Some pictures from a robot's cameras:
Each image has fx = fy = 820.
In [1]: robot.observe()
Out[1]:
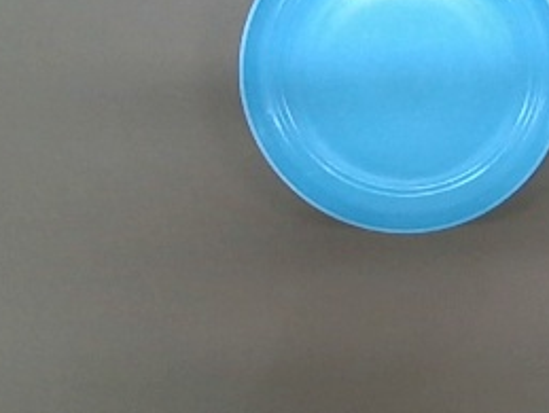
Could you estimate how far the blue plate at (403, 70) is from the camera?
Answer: 0.501m
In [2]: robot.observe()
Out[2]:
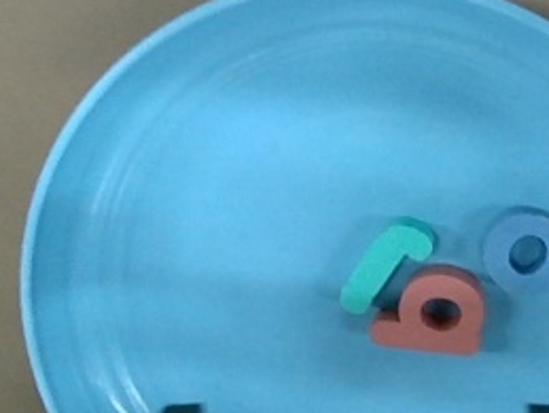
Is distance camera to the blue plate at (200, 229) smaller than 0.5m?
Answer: yes
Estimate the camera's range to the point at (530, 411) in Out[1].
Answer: 0.565m
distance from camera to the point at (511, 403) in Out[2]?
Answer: 0.244m
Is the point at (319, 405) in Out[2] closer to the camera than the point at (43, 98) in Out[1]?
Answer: yes
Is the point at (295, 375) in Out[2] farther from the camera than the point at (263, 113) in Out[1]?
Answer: no
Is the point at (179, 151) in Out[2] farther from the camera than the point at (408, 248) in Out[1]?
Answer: no
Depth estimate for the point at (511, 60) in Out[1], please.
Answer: 0.485m
